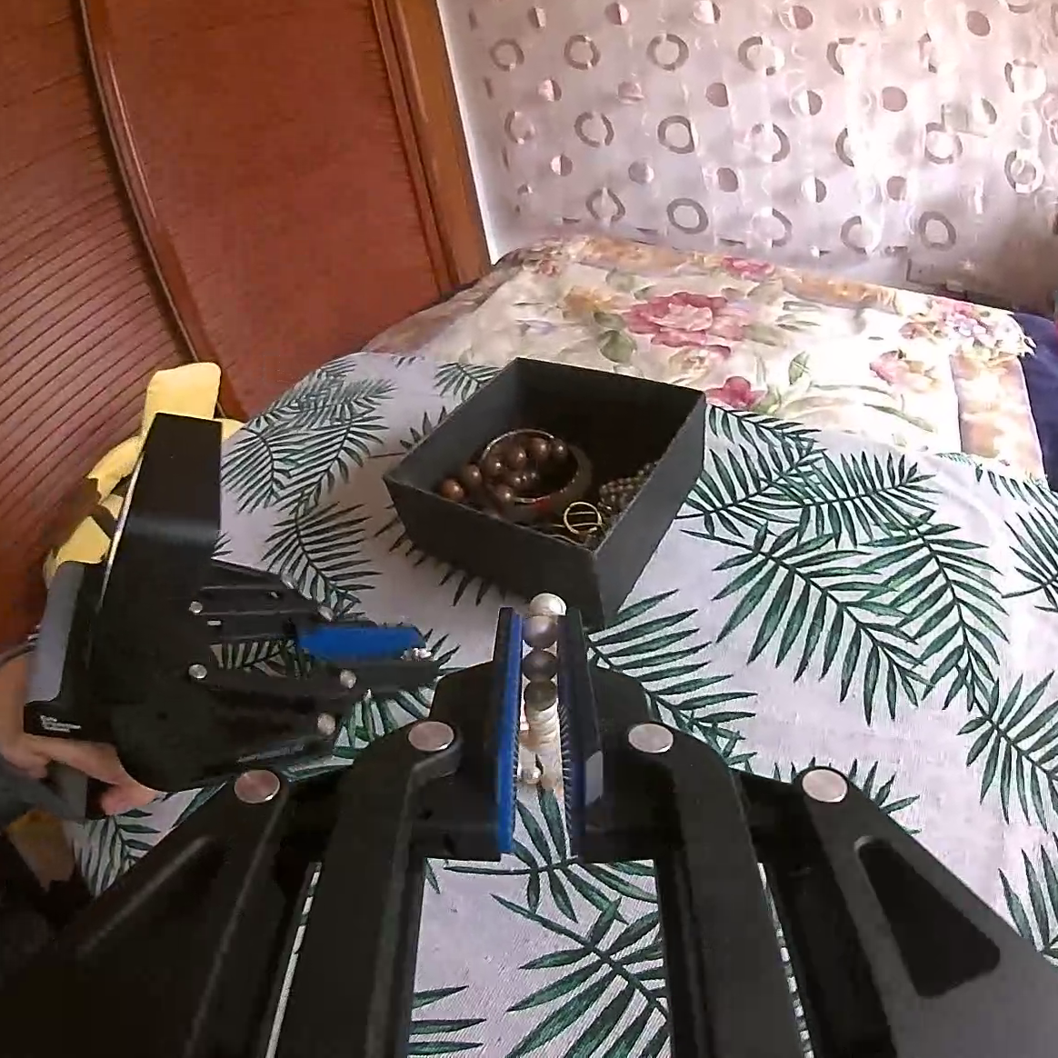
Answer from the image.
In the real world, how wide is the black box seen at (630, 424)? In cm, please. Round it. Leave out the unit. 14
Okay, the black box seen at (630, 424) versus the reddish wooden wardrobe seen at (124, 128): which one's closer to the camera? black box
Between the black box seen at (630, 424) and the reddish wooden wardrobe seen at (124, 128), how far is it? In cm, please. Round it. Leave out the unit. 94
